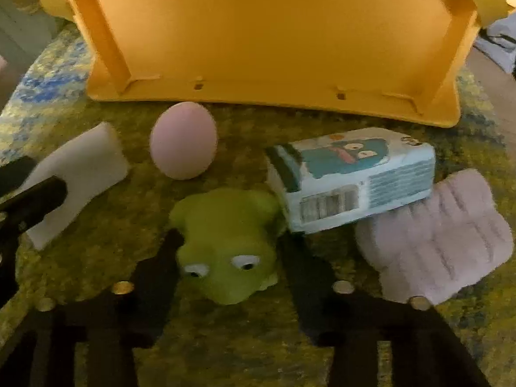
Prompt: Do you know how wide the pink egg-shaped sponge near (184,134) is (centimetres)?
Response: 3.6 cm

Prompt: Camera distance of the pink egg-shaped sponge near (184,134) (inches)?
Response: 5.1 in

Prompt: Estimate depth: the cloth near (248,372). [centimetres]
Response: 9.6 cm

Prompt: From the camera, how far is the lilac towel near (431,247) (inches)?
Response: 3.3 in

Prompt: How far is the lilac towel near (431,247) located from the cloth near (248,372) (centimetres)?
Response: 9.6 cm

